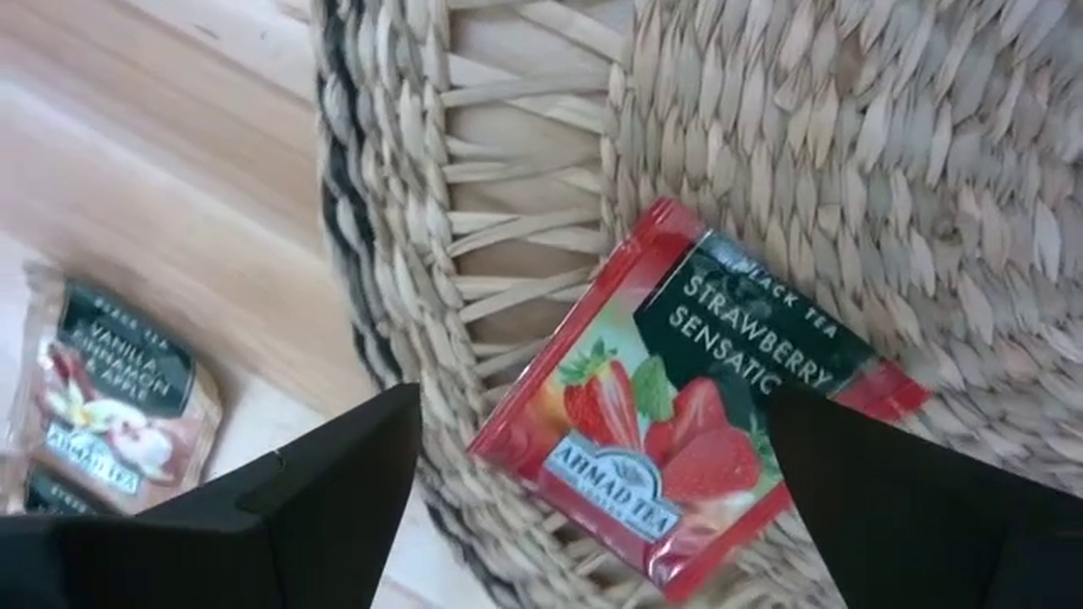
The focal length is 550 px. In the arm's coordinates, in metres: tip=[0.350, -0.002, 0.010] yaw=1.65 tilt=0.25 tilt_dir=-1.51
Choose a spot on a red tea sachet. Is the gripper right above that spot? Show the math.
Red tea sachet: at (698, 393)
Where the gripper would land: (597, 401)
Gap right in the picture ≈ 0.019 m
Gap up in the picture ≈ 0.003 m
Picture right, in the arm's axes = (cos(yaw), sin(yaw)) = (cos(1.65), sin(1.65)) = (-0.079, 0.997)
Picture up, in the arm's axes = (-sin(yaw), cos(yaw)) = (-0.997, -0.079)
Move = gap right · picture right + gap up · picture up = 0.019 · (-0.079, 0.997) + 0.003 · (-0.997, -0.079) = (-0.004, 0.019) m
Goal = tip + move = (0.350, -0.002) + (-0.004, 0.019) = (0.346, 0.017) m
Distance to move = √((-0.004)² + 0.019²) = 0.019 m
Lined up (within 0.02 m)? 0.019 < 0.02, so yes
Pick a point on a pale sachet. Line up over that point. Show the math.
Pale sachet: at (107, 393)
Where the gripper would land: (597, 401)
Gap right in the picture ≈ -0.146 m
Gap up in the picture ≈ -0.024 m
Picture right, in the arm's axes = (cos(yaw), sin(yaw)) = (cos(1.65), sin(1.65)) = (-0.079, 0.997)
Picture up, in the arm's axes = (-sin(yaw), cos(yaw)) = (-0.997, -0.079)
Move = gap right · picture right + gap up · picture up = -0.146 · (-0.079, 0.997) + (-0.024) · (-0.997, -0.079) = (0.035, -0.144) m
Goal = tip + move = (0.350, -0.002) + (0.035, -0.144) = (0.385, -0.146) m
Distance to move = √(0.035² + (-0.144)²) = 0.148 m
Lined up before the move (within 0.02 m)? 0.148 ≥ 0.02, so no
